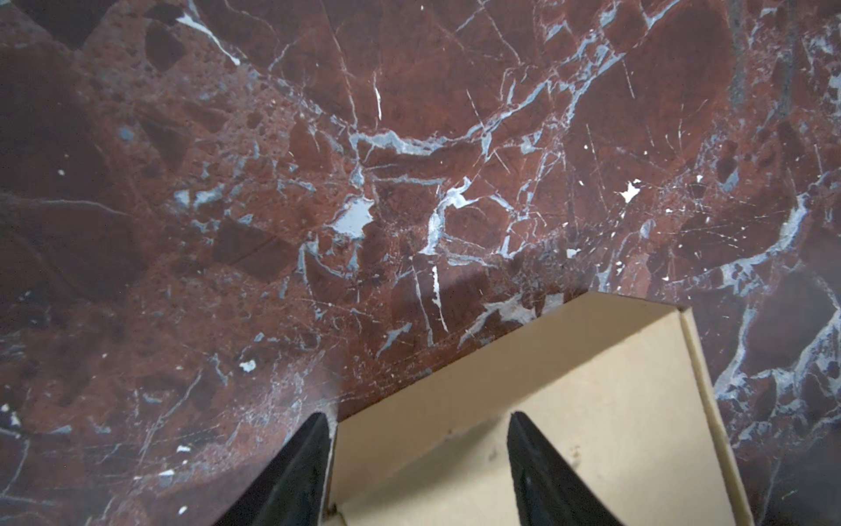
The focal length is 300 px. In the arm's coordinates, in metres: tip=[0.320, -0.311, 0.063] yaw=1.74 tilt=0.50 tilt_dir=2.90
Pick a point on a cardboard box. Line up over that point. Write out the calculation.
Cardboard box: pixel (602, 369)
Where the gripper would land: (396, 368)
Offset right in the picture ≈ 0.068 m
Offset up in the picture ≈ 0.013 m
Picture right, in the arm's axes = (cos(yaw), sin(yaw)) = (cos(1.74), sin(1.74)) = (-0.168, 0.986)
Picture up, in the arm's axes = (-sin(yaw), cos(yaw)) = (-0.986, -0.168)
Move = offset right × picture right + offset up × picture up = 0.068 × (-0.168, 0.986) + 0.013 × (-0.986, -0.168) = (-0.024, 0.065) m
Goal = tip + move = (0.320, -0.311) + (-0.024, 0.065) = (0.296, -0.246) m
Distance to move = √((-0.024)² + 0.065²) = 0.069 m
Already lined up (within 0.02 m)? 0.069 ≥ 0.02, so no
